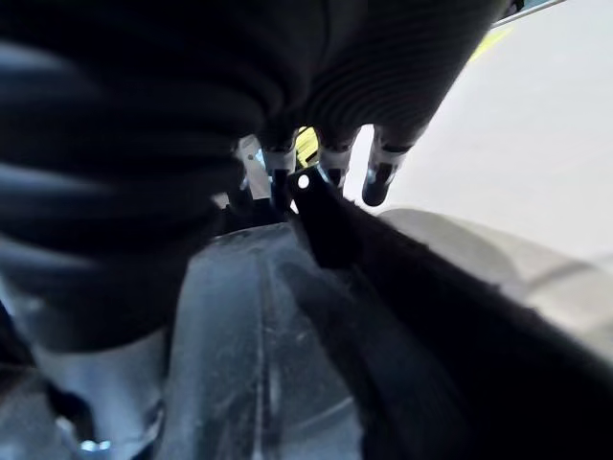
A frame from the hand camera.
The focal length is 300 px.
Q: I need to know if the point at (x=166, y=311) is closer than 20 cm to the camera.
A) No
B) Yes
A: B
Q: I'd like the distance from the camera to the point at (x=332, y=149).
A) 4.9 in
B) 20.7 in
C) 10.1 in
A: A
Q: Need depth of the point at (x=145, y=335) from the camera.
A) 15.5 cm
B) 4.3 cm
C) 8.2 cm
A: C
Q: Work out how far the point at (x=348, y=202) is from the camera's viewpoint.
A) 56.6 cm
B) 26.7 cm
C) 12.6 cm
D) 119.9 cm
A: C
